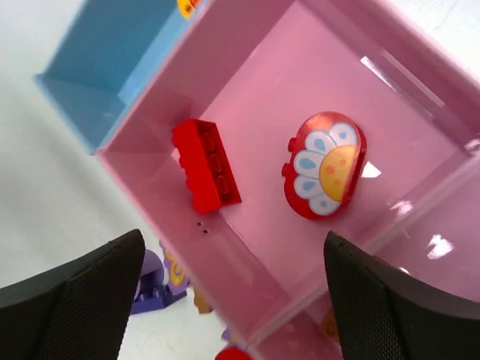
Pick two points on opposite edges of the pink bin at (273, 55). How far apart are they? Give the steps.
Real size ≈ 16.4 cm
Edge pixels: (199, 287), (464, 75)
Apparent size = √((464 − 199)² + (287 − 75)²) = 339 px
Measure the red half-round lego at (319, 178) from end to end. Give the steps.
Real size ≈ 6.3 cm
Edge pixels: (310, 218), (335, 112)
Apparent size = √((335 − 310)² + (218 − 112)²) = 109 px
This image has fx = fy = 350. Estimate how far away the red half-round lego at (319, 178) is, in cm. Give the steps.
Distance = focal length × real size ÷ apparent size = 350 × 6.3 ÷ 109 = 20.2 cm
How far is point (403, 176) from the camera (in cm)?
21.4
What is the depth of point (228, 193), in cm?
24.9
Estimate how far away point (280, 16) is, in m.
0.232
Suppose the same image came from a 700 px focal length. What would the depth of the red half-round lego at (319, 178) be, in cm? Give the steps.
Distance = focal length × real size ÷ apparent size = 700 × 6.3 ÷ 109 = 40.5 cm
